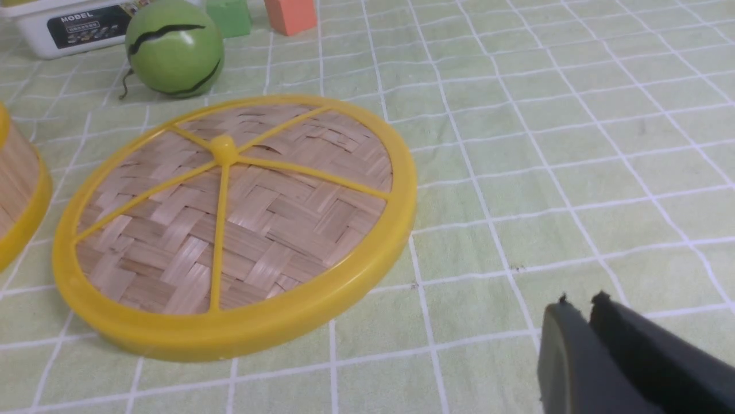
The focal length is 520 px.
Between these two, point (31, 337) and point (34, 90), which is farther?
point (34, 90)

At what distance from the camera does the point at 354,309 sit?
0.278 m

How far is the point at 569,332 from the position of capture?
0.096 meters

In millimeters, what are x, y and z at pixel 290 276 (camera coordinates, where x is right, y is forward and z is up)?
(-45, 266, -31)

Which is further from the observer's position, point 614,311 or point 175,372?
point 175,372

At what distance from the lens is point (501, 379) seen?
241 millimetres

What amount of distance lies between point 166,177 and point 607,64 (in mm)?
348

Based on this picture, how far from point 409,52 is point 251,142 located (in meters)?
0.208

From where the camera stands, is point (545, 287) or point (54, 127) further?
point (54, 127)

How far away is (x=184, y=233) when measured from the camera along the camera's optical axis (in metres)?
0.284

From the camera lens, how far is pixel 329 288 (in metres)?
0.264

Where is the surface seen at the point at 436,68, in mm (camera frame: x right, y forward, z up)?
(50, 449, 127)

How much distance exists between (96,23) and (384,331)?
18.29 inches

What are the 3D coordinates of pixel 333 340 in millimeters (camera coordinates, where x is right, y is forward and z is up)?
(-23, 266, -63)

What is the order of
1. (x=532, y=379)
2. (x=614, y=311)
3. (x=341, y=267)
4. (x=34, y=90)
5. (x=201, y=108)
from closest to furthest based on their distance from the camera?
(x=614, y=311), (x=532, y=379), (x=341, y=267), (x=201, y=108), (x=34, y=90)

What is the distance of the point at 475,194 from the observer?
1.091ft

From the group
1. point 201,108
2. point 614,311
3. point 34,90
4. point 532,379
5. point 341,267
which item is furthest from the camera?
point 34,90

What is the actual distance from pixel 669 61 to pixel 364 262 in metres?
0.318

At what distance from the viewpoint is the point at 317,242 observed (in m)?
0.279

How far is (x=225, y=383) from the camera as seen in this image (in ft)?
0.834

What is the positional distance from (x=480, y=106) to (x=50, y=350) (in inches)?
12.69

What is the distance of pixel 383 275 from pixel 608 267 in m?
0.121

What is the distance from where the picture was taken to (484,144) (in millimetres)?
368
